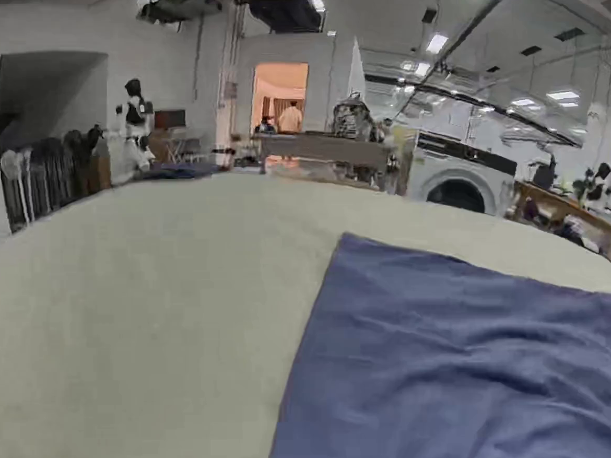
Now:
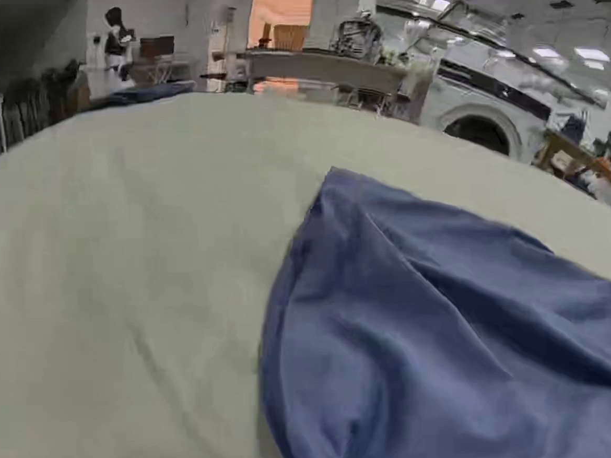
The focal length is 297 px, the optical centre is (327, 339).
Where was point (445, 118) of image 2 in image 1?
[428, 185]
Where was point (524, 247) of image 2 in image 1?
[454, 264]
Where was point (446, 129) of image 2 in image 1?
[429, 195]
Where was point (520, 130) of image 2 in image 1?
[492, 187]
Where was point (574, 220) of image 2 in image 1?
[520, 251]
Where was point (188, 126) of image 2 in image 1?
[243, 201]
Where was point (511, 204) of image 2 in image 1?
[462, 246]
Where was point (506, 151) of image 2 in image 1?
[481, 207]
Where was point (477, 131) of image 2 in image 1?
[455, 193]
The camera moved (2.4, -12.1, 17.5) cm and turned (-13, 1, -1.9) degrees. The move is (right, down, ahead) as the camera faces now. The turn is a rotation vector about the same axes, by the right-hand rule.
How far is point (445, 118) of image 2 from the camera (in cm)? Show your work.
Same point in image 1: (428, 185)
Lens distortion: too large to triangulate
Depth by eye ≈ 102.7 cm
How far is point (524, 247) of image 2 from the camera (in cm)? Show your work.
Same point in image 1: (454, 264)
Lens distortion: too large to triangulate
Depth by eye ≈ 21.1 cm
